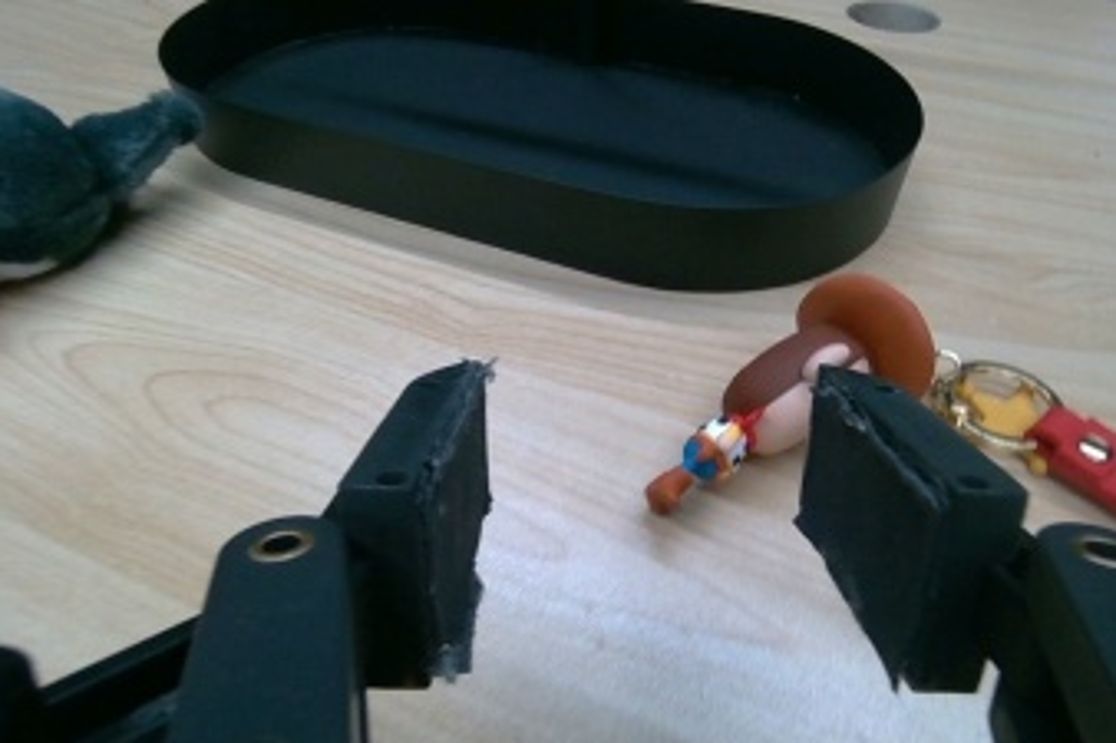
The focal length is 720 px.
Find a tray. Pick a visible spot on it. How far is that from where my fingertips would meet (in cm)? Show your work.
Where the fingertips would meet: pixel (646, 437), depth: about 11.2 cm
Tray: pixel (655, 140), depth: about 28.2 cm
Forward = object depth - fingertip depth = 28.2 - 11.2 = 17.0 cm
Right of the fingertips: about 1.7 cm
Down from the fingertips: about -10.7 cm
Total distance = sqrt(forward^2 + right^2 + down^2) = sqrt(17.0^2 + 1.7^2 + (-10.7)^2) = 20.2 cm
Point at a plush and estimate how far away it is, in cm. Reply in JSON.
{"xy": [14, 183], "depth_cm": 20.1}
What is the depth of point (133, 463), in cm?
17.3
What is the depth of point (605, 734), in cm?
13.1
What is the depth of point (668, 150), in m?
0.28
